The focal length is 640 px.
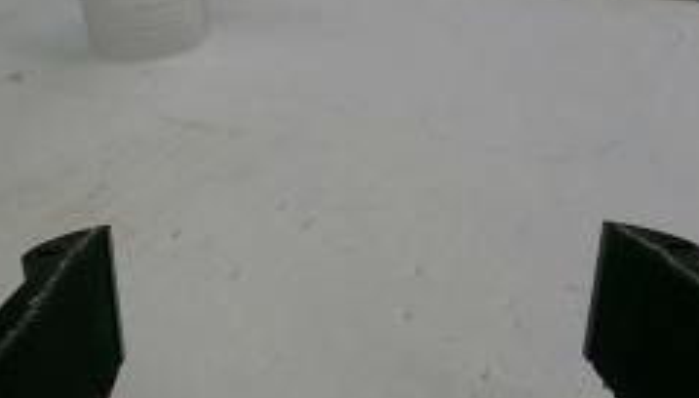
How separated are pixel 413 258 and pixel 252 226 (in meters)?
0.056

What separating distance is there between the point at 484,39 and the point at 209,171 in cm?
17.7

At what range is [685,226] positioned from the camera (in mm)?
209

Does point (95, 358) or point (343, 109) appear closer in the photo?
point (95, 358)

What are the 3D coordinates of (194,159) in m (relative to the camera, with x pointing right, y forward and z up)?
(-0.063, 0.255, 0.016)

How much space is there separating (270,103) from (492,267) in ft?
0.463

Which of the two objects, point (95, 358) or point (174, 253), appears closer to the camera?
point (95, 358)

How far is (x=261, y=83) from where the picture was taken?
314mm

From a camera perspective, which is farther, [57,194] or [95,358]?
[57,194]

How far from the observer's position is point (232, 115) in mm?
285

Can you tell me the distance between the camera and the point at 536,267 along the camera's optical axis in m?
0.195

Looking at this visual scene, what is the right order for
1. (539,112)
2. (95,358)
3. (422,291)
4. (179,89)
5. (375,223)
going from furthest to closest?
(179,89) > (539,112) > (375,223) > (422,291) > (95,358)

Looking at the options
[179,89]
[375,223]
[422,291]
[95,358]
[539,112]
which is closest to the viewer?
[95,358]

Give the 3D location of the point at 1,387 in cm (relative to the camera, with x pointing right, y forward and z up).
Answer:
(-3.6, 6.1, -1.9)

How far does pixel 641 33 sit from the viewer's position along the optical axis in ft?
1.126

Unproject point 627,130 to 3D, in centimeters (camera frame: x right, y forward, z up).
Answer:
(10.7, 26.1, 2.6)

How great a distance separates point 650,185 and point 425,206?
7.7 cm

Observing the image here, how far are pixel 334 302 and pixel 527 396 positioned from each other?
0.189 feet

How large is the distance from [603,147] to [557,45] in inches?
4.04

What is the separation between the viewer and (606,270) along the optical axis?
103 mm

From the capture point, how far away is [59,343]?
0.076 metres

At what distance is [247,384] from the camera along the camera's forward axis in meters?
0.159

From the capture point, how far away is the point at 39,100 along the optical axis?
1.010 feet
